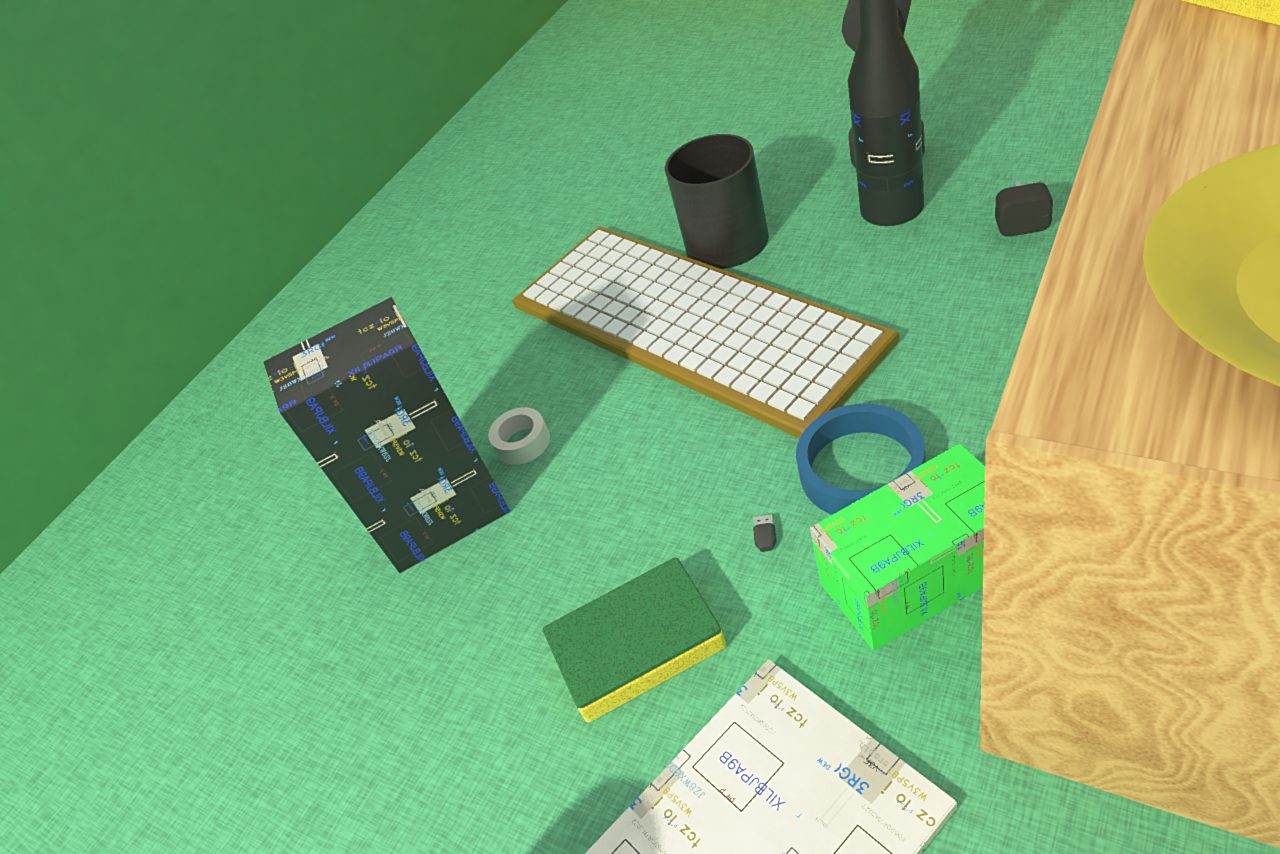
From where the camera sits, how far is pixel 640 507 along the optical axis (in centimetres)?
75.4

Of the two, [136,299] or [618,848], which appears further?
[136,299]

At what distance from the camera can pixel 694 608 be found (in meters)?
0.65

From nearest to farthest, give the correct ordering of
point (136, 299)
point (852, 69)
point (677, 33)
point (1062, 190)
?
1. point (852, 69)
2. point (1062, 190)
3. point (136, 299)
4. point (677, 33)

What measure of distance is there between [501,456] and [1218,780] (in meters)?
0.55

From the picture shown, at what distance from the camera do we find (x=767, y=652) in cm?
64.3

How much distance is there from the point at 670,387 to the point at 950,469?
0.926ft

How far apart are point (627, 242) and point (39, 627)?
2.077 ft

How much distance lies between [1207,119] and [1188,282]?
139 millimetres

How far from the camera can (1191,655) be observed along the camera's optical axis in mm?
412

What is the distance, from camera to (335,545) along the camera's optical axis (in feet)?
2.65

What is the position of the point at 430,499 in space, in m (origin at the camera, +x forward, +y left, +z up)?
(0.737, 0.160, -0.055)

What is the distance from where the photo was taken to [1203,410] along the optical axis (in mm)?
356

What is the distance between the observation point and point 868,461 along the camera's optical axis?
730 mm

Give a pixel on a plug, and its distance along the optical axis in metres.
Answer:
[764, 533], 0.698 metres

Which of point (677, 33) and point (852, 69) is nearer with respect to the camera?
point (852, 69)

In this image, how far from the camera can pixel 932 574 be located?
1.958 ft

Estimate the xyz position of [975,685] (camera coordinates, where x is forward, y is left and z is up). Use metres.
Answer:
(0.593, -0.207, -0.159)
